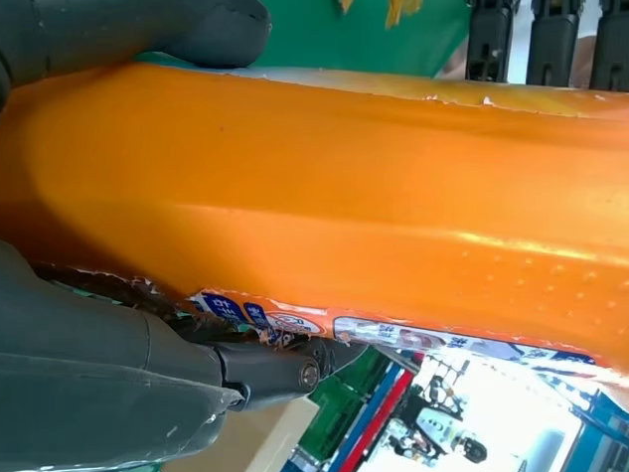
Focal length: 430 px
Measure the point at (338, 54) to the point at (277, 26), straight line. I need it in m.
Looks like 0.132m.
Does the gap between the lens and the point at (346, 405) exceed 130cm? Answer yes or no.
Yes
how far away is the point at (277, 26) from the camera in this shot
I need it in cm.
Roughly 44.0cm from the viewpoint.
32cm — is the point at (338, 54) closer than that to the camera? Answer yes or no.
No
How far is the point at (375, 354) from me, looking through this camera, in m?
Close to 2.241m.
